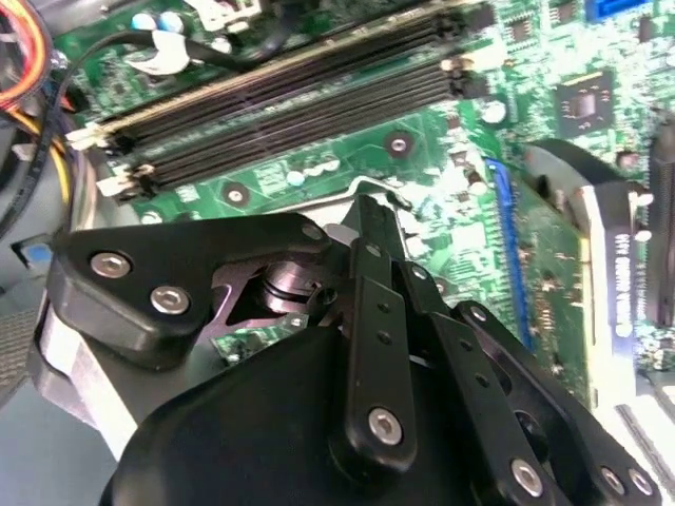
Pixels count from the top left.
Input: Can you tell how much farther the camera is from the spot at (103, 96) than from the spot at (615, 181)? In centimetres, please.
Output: 6.1 centimeters
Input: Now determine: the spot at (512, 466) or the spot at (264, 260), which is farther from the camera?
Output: the spot at (264, 260)
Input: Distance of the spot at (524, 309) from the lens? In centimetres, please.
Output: 19.8 centimeters
